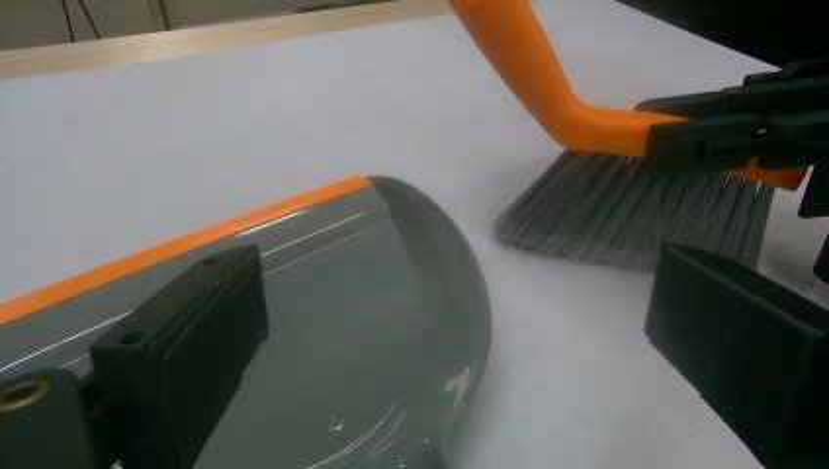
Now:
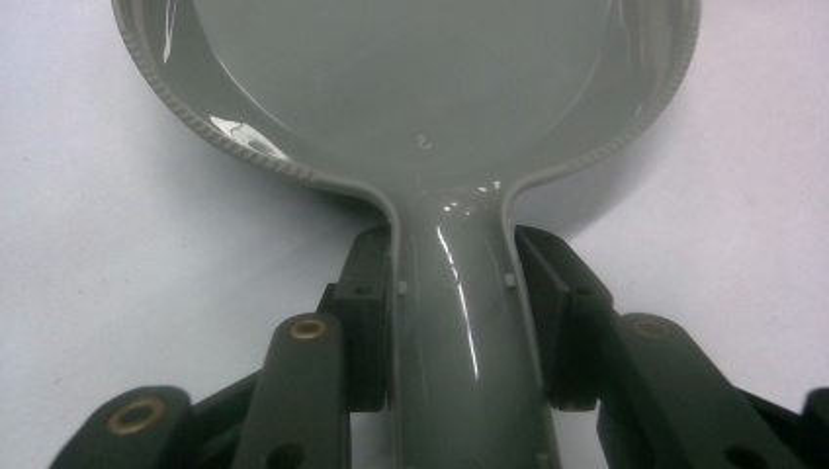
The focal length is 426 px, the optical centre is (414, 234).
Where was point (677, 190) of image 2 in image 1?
[531, 420]
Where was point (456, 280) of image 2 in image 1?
out of view
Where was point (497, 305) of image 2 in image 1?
out of view
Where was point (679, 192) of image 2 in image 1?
[532, 421]
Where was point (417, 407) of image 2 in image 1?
out of view
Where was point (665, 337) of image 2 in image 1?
on the gripper
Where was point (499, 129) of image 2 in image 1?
[384, 378]
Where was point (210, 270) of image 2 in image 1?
out of view
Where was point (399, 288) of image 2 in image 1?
out of view
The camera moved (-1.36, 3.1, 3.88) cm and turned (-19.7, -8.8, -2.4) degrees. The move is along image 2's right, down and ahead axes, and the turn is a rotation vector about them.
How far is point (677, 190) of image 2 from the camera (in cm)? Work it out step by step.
Same point in image 1: (531, 420)
Lens distortion: small
Without the rotation = (531, 420) rotated by (19.7, 8.8, 2.4) degrees = (587, 274)
Disparity in x = 587 - 677 = -90 px
Pixels from centre = 587 - 414 = 173 px
Depth = (focal length * move right - pixels from centre * move ahead) / disparity = (426 * (-1.36) - 173 * 3.88) / (-90) = (-579.36 - 671.24) / (-90) = -1250.6 / (-90) = 13.9 cm
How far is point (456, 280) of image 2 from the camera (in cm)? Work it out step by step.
Same point in image 1: out of view, so can't triangulate
Depth ~ 8.3 cm
